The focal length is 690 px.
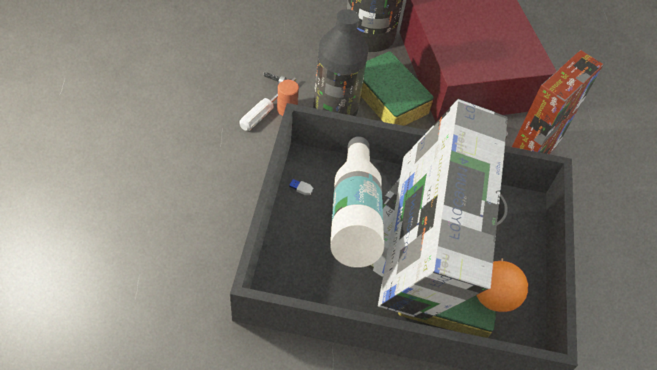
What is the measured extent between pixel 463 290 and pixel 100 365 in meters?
0.429

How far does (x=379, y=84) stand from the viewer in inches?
41.31

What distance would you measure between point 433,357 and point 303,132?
363 mm

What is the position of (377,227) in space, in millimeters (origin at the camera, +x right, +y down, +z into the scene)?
(55, 48, 777)

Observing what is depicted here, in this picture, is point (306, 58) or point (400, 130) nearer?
point (400, 130)

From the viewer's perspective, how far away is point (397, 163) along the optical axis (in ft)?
3.311

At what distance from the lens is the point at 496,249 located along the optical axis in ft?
3.082

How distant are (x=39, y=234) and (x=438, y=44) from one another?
62.5cm

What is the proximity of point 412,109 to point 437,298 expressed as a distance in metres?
0.374

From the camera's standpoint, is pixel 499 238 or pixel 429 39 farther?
pixel 429 39

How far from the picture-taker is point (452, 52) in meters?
1.037

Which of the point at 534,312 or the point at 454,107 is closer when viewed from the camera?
the point at 454,107

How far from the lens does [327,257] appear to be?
0.911m

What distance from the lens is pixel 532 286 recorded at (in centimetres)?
91.1

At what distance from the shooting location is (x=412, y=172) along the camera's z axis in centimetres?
84.0

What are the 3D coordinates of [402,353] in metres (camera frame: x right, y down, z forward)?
(0.090, 0.203, 0.836)

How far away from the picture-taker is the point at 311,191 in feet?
3.160
